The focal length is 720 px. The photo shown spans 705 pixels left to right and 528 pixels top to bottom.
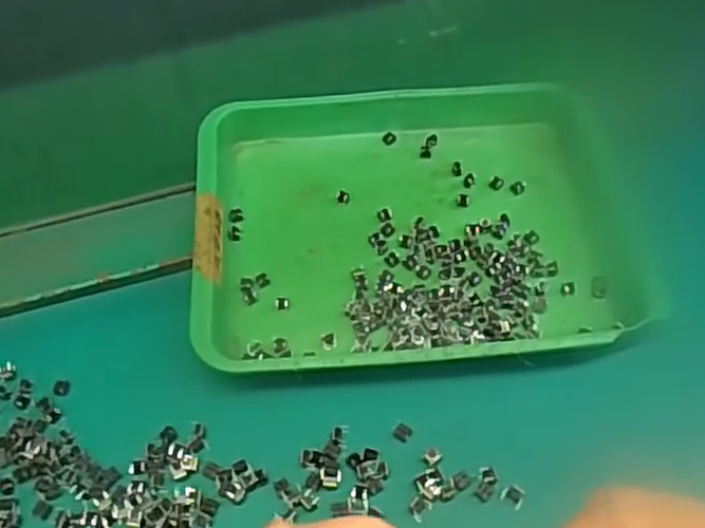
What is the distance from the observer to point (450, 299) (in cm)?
35.3

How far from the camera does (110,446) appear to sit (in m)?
0.312

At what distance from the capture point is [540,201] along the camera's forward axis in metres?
0.393

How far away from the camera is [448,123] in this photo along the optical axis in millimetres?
418

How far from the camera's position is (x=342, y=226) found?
383 millimetres

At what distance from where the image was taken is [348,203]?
0.391 m

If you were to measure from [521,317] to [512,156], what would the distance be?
0.334 feet

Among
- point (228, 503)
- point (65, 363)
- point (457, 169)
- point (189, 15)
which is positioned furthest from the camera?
point (189, 15)

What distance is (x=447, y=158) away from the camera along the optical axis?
406 millimetres

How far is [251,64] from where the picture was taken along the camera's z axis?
0.481 meters

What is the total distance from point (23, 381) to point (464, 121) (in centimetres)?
27.3

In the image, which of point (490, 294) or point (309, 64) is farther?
point (309, 64)

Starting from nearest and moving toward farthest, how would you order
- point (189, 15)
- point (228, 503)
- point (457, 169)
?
point (228, 503)
point (457, 169)
point (189, 15)

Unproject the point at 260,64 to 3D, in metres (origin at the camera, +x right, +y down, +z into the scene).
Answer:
(-0.062, -0.134, 0.481)

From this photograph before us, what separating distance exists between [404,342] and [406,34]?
255 millimetres

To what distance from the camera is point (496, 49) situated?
20.04 inches

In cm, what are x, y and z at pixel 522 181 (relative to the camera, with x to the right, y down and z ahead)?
(9.2, -4.5, 39.8)

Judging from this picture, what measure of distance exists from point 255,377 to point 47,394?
0.099m

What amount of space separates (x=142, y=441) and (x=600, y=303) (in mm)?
225

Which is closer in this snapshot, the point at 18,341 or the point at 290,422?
the point at 290,422

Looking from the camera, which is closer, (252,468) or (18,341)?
(252,468)

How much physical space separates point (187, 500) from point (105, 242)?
0.502 ft

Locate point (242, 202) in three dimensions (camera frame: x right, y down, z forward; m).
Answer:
(-0.060, -0.034, 0.391)
